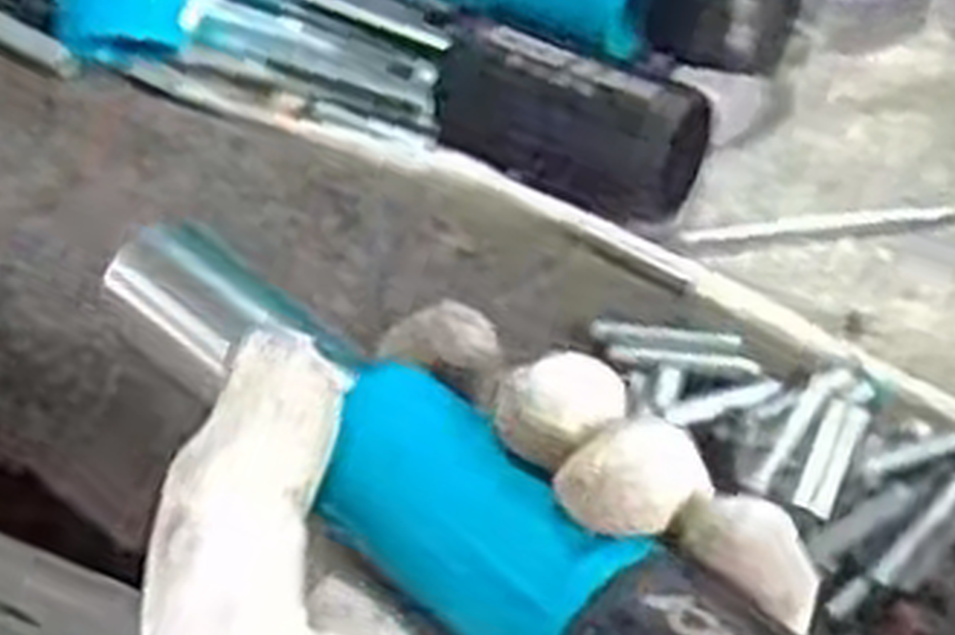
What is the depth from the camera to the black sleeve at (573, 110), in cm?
42.3
